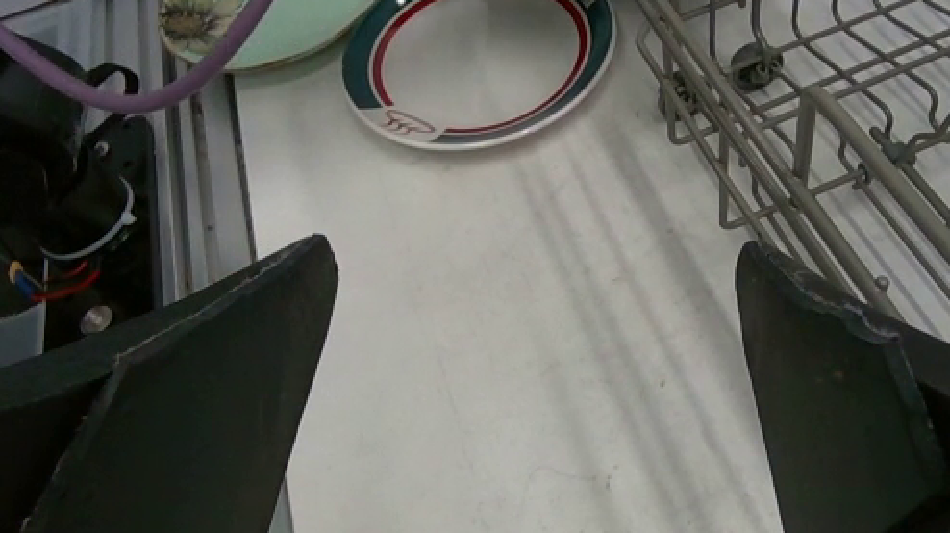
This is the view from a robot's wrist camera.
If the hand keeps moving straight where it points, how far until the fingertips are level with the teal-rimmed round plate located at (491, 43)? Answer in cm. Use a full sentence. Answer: Along where the gripper points, the separation between its tips and the teal-rimmed round plate located at (491, 43) is 34.9 centimetres.
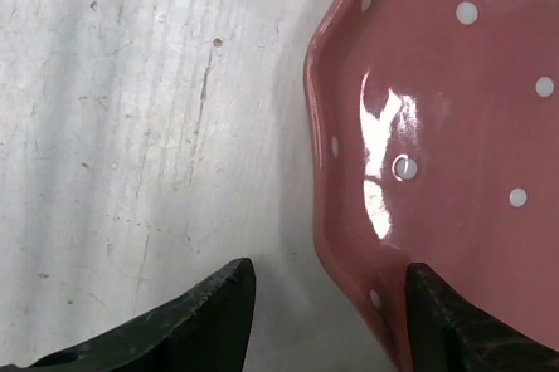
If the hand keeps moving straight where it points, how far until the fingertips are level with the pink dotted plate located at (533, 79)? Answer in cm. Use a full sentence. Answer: Along where the gripper points, the separation between its tips and the pink dotted plate located at (533, 79) is 5.1 centimetres.
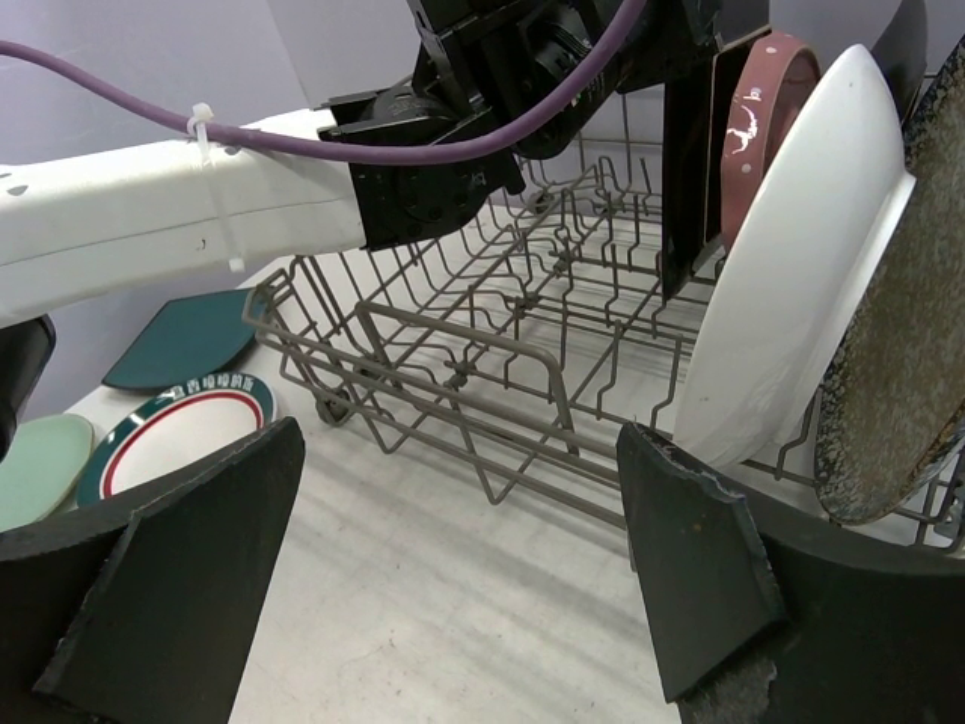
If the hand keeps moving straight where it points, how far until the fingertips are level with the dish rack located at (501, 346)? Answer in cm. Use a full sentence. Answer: Along where the gripper points, the separation between its tips and the dish rack located at (501, 346) is 10.4 centimetres.
